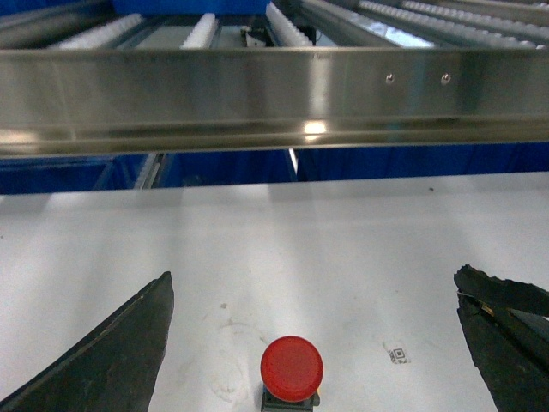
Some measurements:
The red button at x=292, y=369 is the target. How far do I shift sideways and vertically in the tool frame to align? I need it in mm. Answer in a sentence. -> To line the gripper up with the red button at x=292, y=369 in its own frame, it should move 2 millimeters to the left and 112 millimeters down.
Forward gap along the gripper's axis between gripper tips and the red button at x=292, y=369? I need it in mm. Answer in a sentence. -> Along the tool axis, the red button at x=292, y=369 sits beyond the tool tip by 54 millimeters.
